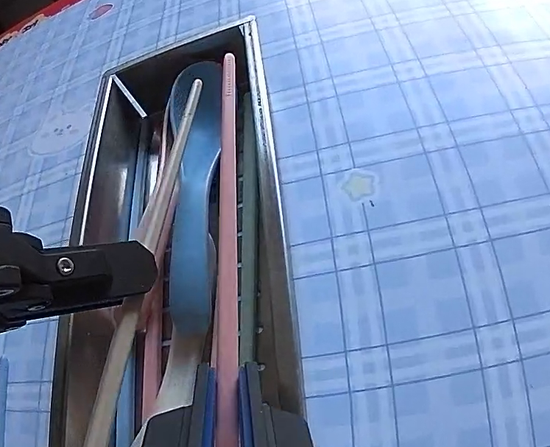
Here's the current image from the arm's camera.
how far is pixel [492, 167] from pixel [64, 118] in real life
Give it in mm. ~292 mm
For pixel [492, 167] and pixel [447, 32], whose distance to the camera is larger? pixel [447, 32]
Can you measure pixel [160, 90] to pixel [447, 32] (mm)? ~175 mm
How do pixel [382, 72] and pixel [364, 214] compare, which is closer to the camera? pixel [364, 214]
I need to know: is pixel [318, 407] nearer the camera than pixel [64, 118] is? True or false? true
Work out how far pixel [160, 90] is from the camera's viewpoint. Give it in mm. ~257 mm
